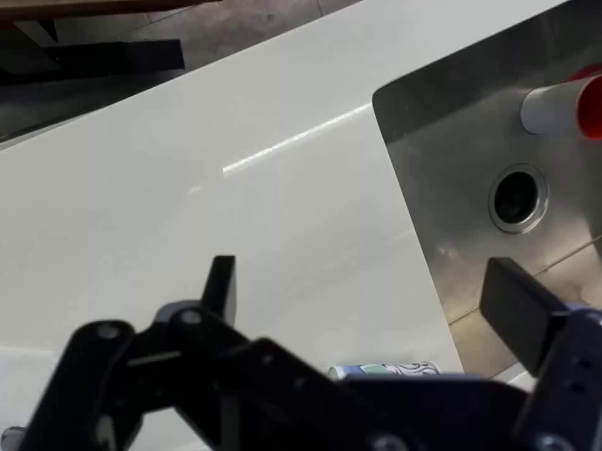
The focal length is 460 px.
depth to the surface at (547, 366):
0.094 metres
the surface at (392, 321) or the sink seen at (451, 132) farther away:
the sink seen at (451, 132)
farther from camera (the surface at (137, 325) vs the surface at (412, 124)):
the surface at (412, 124)
